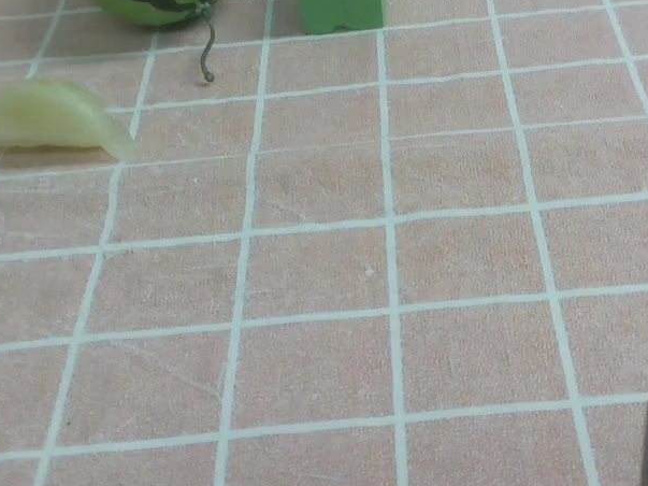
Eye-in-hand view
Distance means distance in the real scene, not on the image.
Point (x=575, y=324) and point (x=585, y=474): distance? Roughly 5.0cm
depth check: point (x=604, y=156) vs point (x=353, y=51), which is farther Point (x=353, y=51)
i need the depth for point (x=544, y=317) Roughly 28.2cm
For this image, determine the depth of point (x=69, y=148). Roughly 37.3cm
Point (x=575, y=324) is it farther from camera than point (x=273, y=234)? Nope
Distance between point (x=69, y=148) and point (x=544, y=317) please Roughly 19.2cm
Depth of point (x=585, y=474) from the viewer? Roughly 24.4cm
